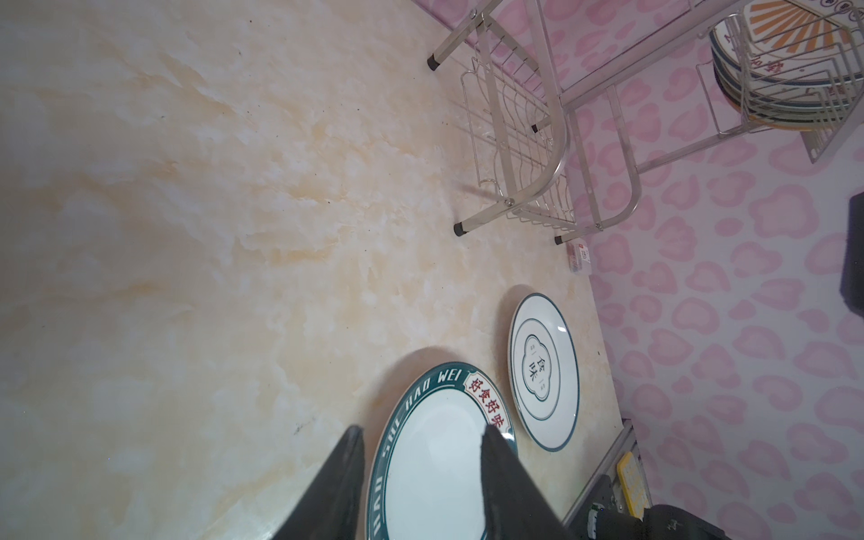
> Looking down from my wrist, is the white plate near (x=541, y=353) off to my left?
no
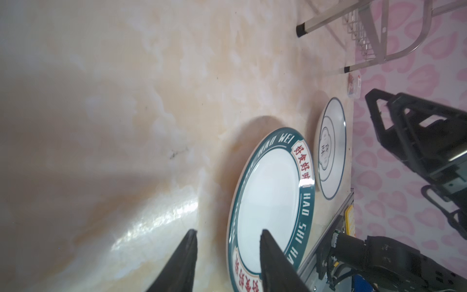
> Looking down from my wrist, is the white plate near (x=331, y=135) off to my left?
no
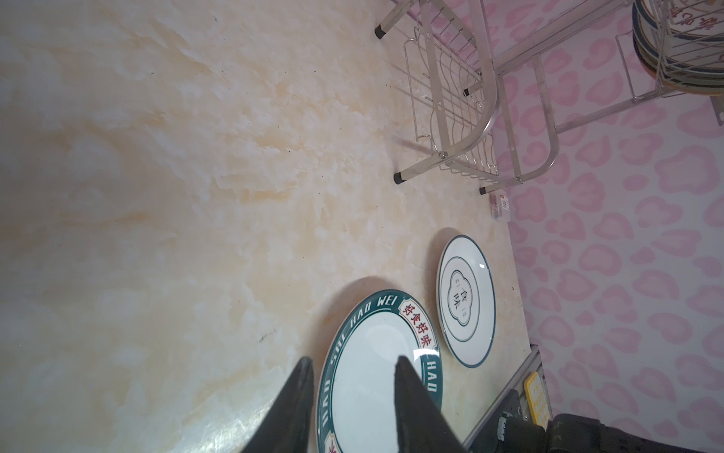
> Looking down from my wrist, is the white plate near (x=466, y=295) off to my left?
no
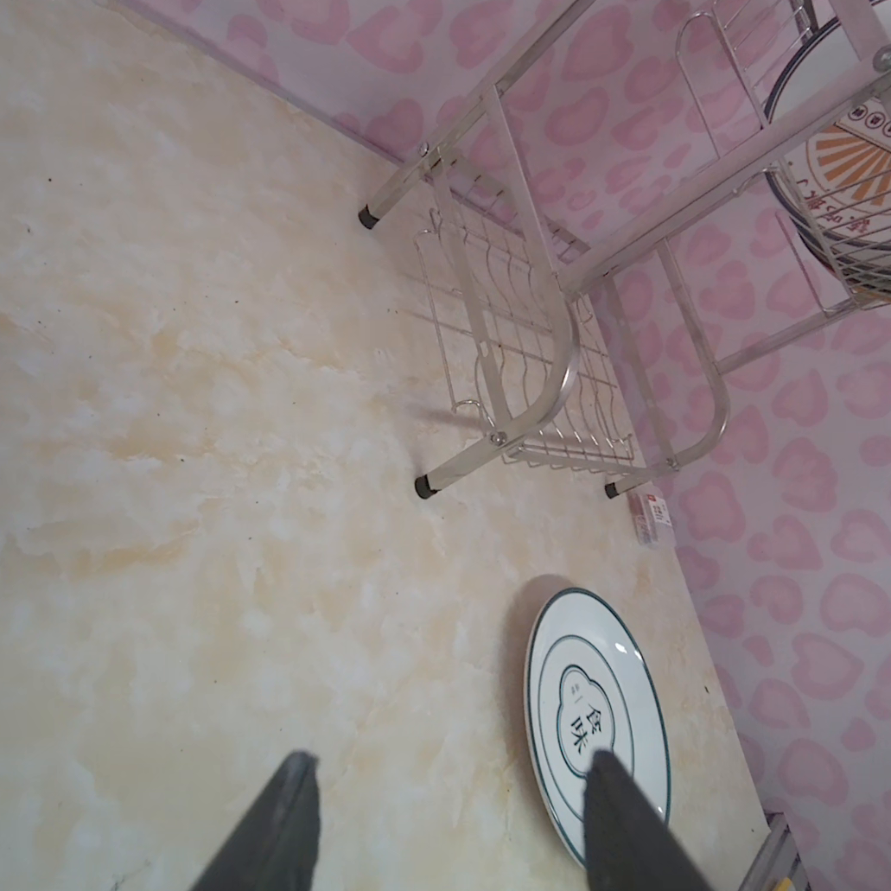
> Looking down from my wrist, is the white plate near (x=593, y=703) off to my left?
no
